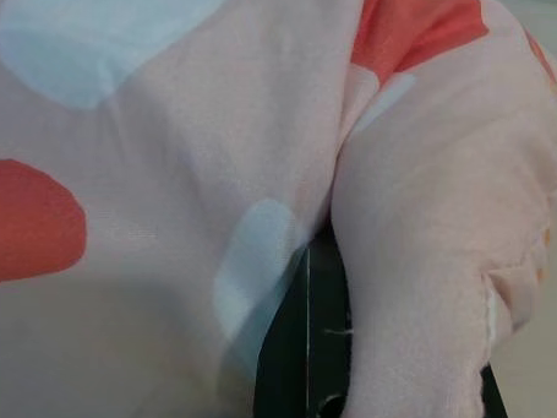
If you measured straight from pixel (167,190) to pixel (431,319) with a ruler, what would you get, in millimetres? About 55 mm, straight-line.
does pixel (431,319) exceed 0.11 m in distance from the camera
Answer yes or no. no
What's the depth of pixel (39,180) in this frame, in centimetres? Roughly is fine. Its depth is about 9 cm.
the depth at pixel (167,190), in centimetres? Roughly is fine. Looks like 10 cm.
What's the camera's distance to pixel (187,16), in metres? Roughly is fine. I'd say 0.11 m.
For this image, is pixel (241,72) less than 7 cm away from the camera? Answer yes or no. no
